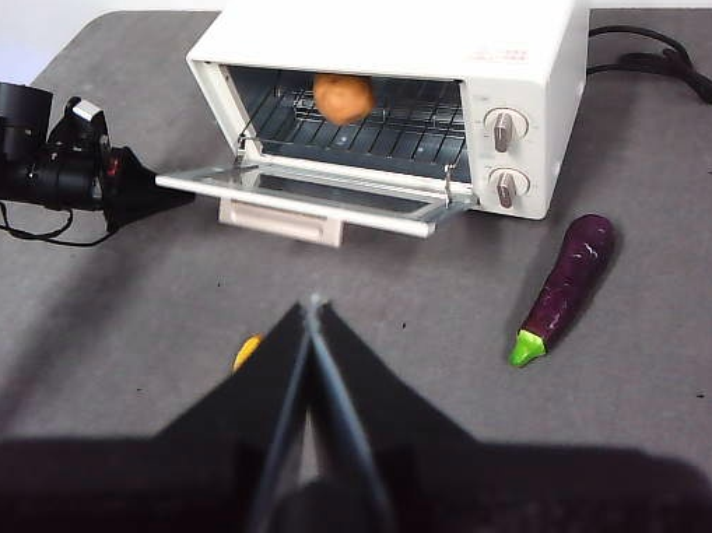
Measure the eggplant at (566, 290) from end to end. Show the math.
Physical size ≈ 15.1 cm
Opposite edges: (534, 359), (602, 216)
Apparent size = √((602 - 534)² + (359 - 216)²) = 158 px
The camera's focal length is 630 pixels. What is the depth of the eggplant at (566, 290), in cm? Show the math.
Depth = focal length × physical size / apparent size = 630 × 15.1 / 158 = 60.2 cm
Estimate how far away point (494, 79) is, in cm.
51.1
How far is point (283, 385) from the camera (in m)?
0.093
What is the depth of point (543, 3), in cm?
55.8
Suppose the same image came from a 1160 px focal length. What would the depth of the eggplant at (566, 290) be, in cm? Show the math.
Depth = focal length × physical size / apparent size = 1160 × 15.1 / 158 = 110.9 cm
